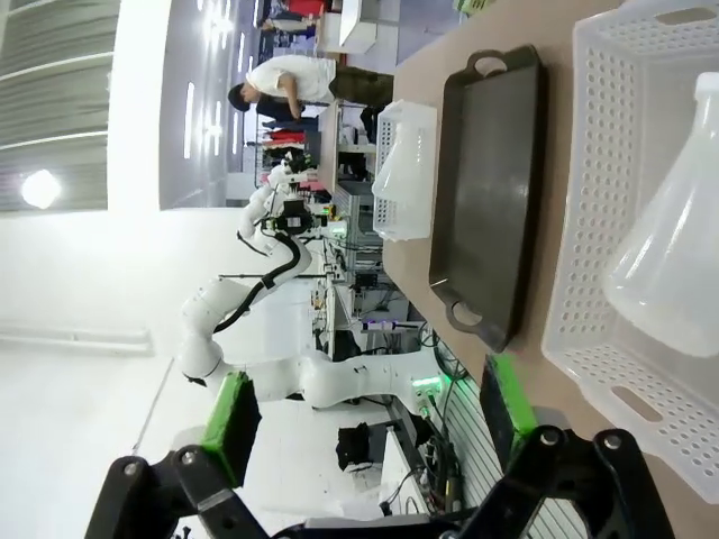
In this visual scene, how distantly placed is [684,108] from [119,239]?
476.2 cm

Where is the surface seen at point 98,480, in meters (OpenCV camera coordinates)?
(-2.094, 1.591, 2.481)

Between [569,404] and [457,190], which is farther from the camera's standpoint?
[457,190]

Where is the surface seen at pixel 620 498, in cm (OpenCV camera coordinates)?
(5.8, 4.9, 6.8)

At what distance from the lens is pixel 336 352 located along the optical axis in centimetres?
300.4

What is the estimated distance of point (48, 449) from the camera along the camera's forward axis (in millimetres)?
2559

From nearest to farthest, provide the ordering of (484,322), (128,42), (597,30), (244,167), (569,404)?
(597,30) → (569,404) → (484,322) → (128,42) → (244,167)

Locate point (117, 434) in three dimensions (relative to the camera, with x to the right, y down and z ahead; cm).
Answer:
(-220.9, 139.3, 304.5)

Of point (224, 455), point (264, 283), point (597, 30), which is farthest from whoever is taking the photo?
point (264, 283)

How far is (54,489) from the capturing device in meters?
2.212

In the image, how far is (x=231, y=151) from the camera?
639.8 centimetres

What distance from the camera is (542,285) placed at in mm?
447

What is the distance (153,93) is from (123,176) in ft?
3.094

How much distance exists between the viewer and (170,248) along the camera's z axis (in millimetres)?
4158

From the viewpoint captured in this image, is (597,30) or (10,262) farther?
(10,262)

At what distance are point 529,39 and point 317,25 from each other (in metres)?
5.381

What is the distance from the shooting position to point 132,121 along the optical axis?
3.572m

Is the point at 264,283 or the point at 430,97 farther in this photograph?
the point at 264,283

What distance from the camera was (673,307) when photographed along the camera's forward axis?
18.4 centimetres

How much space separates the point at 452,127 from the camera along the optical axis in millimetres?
648

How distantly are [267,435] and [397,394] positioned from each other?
111.64 inches

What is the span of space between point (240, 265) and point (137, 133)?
1862 mm

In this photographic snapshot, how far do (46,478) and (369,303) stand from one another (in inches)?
122.66
